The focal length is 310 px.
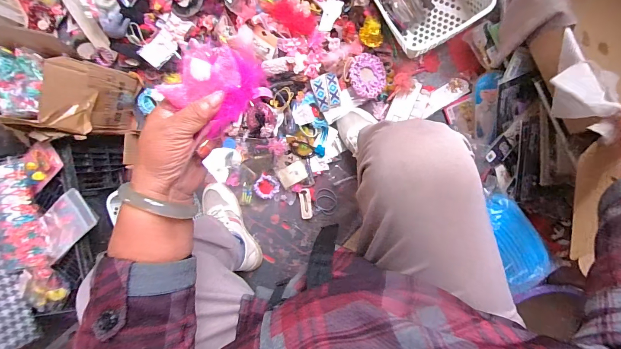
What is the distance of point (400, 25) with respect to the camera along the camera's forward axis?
706 mm

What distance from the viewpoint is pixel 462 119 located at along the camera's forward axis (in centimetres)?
70.7

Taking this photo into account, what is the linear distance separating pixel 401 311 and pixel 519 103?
22.15 inches

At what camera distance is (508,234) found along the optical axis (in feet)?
1.908

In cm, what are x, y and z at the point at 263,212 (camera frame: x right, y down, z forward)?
(-12.3, 10.1, 81.8)

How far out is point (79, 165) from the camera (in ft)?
2.313

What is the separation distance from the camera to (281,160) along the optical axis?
0.765 m

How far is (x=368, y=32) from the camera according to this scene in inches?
27.02

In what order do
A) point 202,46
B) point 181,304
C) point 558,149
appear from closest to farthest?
point 181,304
point 558,149
point 202,46

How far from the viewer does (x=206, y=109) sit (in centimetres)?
29.0

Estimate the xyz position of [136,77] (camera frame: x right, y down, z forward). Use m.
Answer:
(-0.457, -0.255, 0.819)

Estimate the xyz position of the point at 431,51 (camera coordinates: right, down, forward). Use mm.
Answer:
(283, -288, 730)

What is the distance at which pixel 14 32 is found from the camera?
0.562 metres

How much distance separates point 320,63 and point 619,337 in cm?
64.2

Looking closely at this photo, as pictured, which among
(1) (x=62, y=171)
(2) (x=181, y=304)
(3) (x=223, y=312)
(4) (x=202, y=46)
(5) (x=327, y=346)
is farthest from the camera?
(4) (x=202, y=46)

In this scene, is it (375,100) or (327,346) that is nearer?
(327,346)

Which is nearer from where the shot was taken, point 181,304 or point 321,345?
point 321,345

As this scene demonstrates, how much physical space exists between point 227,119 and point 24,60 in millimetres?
624

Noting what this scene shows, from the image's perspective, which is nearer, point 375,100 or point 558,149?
point 558,149

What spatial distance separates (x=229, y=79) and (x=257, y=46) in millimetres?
461

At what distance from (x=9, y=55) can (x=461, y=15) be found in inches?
38.10

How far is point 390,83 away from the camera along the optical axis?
28.52 inches

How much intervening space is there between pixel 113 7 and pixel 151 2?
3.45 inches
